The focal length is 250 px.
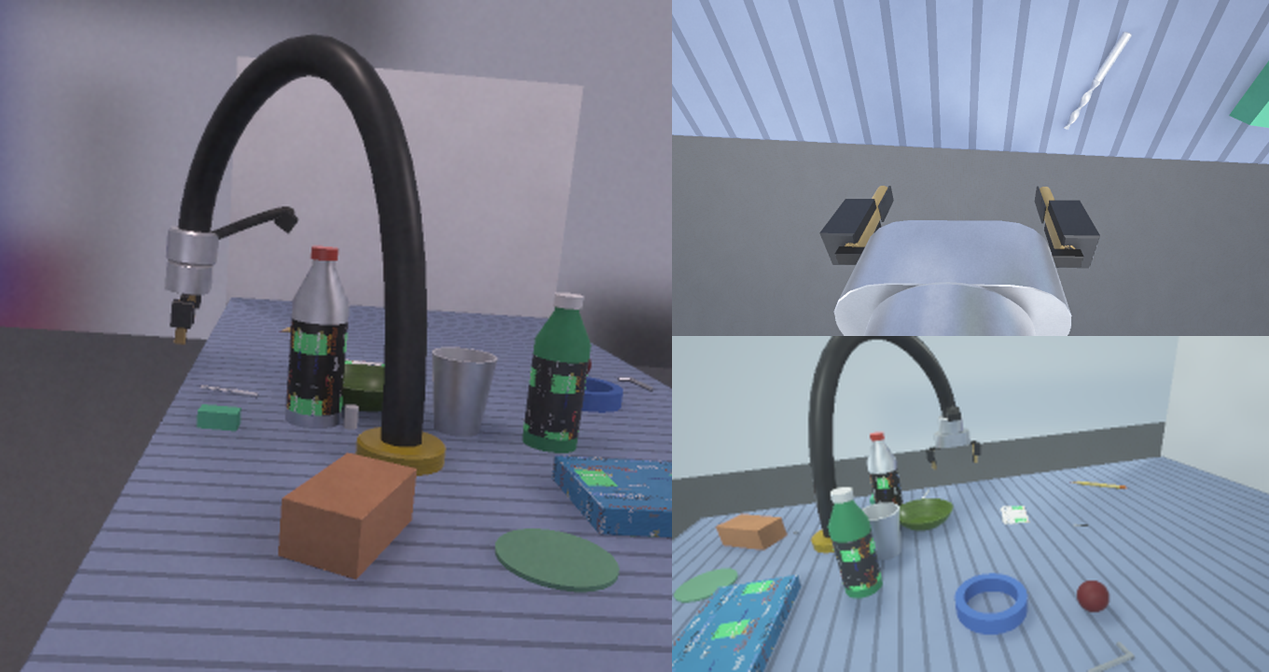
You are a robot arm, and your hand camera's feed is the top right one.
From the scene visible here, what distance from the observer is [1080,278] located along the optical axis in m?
1.804

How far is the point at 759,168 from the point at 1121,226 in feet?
6.922

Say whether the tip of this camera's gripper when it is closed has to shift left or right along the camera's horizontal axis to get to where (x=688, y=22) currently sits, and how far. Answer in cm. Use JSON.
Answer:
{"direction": "left", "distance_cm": 20.0}

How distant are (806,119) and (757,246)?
2.143 meters

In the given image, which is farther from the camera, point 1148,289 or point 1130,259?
point 1148,289

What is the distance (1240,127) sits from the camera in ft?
0.683

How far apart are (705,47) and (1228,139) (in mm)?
427

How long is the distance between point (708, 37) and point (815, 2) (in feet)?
0.302

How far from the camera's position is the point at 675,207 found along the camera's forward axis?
159.0 centimetres

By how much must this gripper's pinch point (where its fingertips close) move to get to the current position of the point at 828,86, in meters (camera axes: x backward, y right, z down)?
(-0.014, -0.110, -0.085)

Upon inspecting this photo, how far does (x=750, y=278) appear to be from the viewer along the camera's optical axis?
6.508ft

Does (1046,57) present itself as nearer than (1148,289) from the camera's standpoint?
Yes

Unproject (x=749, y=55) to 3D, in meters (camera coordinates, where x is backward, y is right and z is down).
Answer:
(-0.194, -0.170, -0.087)

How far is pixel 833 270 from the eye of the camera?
1.888 meters

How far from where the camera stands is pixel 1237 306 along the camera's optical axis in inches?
74.98

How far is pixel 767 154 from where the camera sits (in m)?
1.344

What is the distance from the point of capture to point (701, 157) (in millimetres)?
1373

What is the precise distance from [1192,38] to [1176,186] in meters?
1.508

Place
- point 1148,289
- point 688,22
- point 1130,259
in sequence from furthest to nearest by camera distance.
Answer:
point 1148,289
point 1130,259
point 688,22

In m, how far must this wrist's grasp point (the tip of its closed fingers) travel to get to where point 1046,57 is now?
0.118

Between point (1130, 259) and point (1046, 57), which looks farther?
point (1130, 259)

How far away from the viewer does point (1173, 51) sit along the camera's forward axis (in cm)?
18.0

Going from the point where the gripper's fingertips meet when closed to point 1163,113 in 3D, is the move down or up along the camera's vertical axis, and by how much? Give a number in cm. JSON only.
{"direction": "up", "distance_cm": 6.3}

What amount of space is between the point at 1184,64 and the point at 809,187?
5.512 feet

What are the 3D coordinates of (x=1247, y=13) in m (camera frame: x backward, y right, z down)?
(-0.166, 0.183, -0.102)

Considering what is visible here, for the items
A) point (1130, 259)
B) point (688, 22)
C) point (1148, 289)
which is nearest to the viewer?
point (688, 22)

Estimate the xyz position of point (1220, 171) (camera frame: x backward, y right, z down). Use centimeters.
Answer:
(-127.7, 126.8, 1.7)
